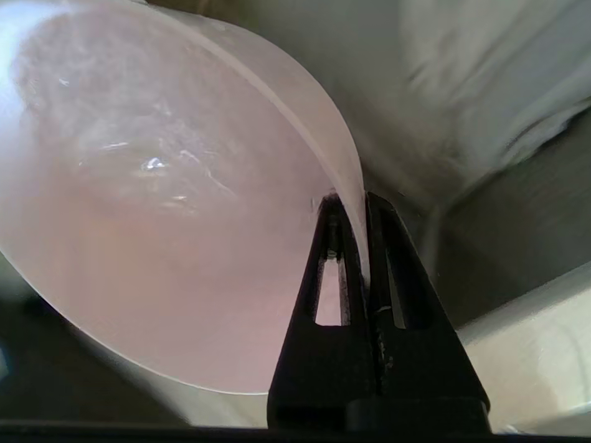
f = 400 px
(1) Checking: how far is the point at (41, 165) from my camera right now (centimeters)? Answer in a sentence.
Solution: The estimated depth of the point at (41, 165) from the camera is 15.5 centimeters.
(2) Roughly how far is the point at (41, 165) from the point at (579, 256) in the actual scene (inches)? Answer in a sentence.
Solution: The distance of the point at (41, 165) from the point at (579, 256) is about 13.6 inches.
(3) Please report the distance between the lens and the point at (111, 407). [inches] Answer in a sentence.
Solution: From the lens, the point at (111, 407) is about 19.3 inches away.
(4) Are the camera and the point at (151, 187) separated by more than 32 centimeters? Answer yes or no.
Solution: no
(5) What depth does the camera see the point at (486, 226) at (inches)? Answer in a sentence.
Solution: The point at (486, 226) sits 16.1 inches from the camera.
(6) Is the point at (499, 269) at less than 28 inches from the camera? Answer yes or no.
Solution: yes
